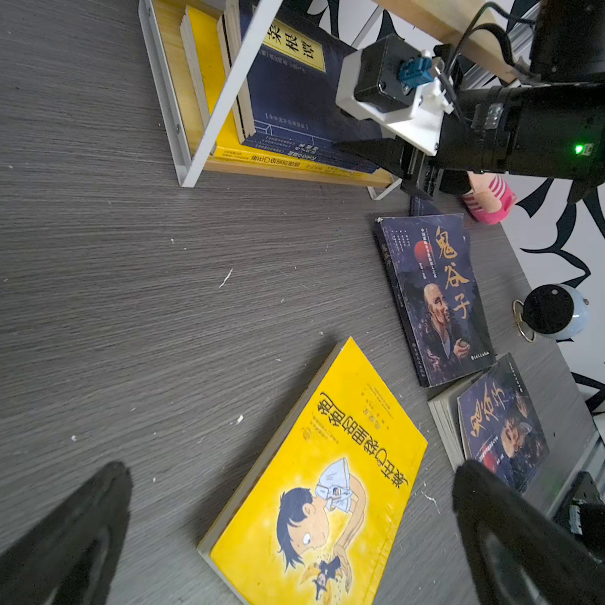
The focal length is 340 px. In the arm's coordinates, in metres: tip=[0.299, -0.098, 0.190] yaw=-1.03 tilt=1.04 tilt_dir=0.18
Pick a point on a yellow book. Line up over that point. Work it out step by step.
Yellow book: pixel (198, 28)
Where the gripper would land: (152, 479)
Error right in the image ≈ -0.033 m (measured in the arm's xy plane; from this camera angle, the point appears right of the landing spot)
Error up in the image ≈ 0.357 m
Image right, in the arm's axes = (cos(yaw), sin(yaw)) = (cos(-1.03), sin(-1.03)) = (0.515, -0.857)
Image up, in the arm's axes = (-sin(yaw), cos(yaw)) = (0.857, 0.515)
Move = error right × image right + error up × image up = -0.033 × (0.515, -0.857) + 0.357 × (0.857, 0.515) = (0.289, 0.212) m
Target = tip + move = (0.299, -0.098) + (0.289, 0.212) = (0.588, 0.114) m
Distance to move = √(0.289² + 0.212²) = 0.358 m
Lined up already (within 0.02 m)? 0.358 ≥ 0.02, so no
